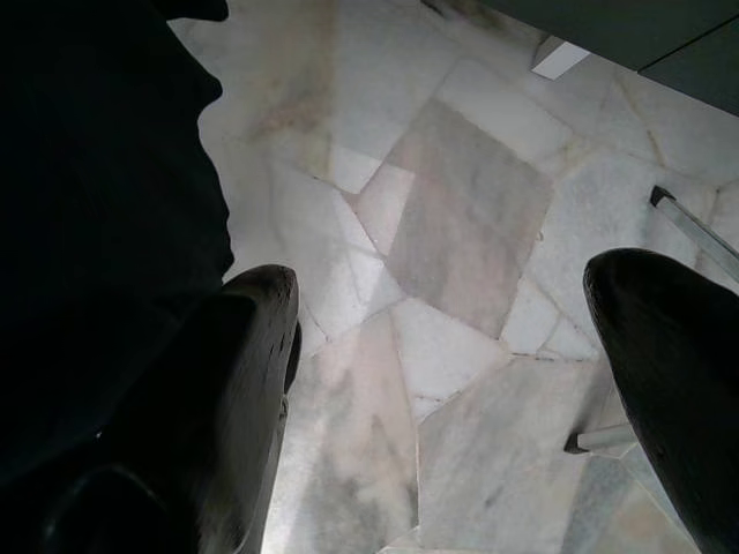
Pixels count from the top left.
The range from the camera to the marble floor at (463, 231) is 65.8 cm.
The surface at (624, 388) is at a depth of 8.8 cm.
In this image, the depth of the surface at (483, 335) is roughly 66.8 cm.
The depth of the surface at (546, 321) is 68.1 cm.
From the viewpoint of this photo, the surface at (550, 171) is 67.2 cm away.
The estimated depth of the surface at (560, 350) from the camera is 68.6 cm.
